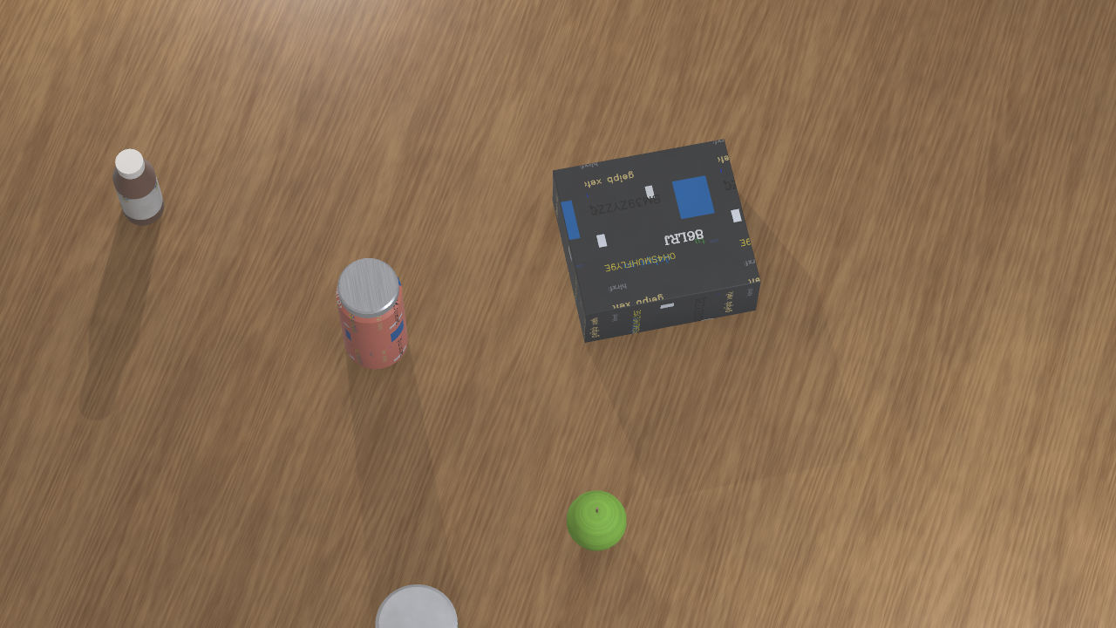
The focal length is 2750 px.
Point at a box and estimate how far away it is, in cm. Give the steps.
Pixel: (655, 240)
Endpoints: (566, 257), (745, 223)
Apparent size = sqrt((745 - 566)^2 + (257 - 223)^2) = 182 px
Physical size: about 19.7 cm
Depth = focal length * physical size / apparent size = 2750 * 19.7 / 182 = 297.7 cm
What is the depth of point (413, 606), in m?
2.85
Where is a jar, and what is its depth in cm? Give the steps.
Pixel: (371, 313)
Endpoints: (340, 317), (403, 309)
Apparent size = sqrt((403 - 340)^2 + (317 - 309)^2) = 64 px
Physical size: about 6.6 cm
Depth = focal length * physical size / apparent size = 2750 * 6.6 / 64 = 283.6 cm
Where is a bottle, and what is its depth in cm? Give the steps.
Pixel: (137, 187)
Endpoints: (116, 193), (157, 180)
Apparent size = sqrt((157 - 116)^2 + (193 - 180)^2) = 43 px
Physical size: about 4.6 cm
Depth = focal length * physical size / apparent size = 2750 * 4.6 / 43 = 294.2 cm
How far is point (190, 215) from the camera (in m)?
3.06
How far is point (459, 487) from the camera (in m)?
2.94
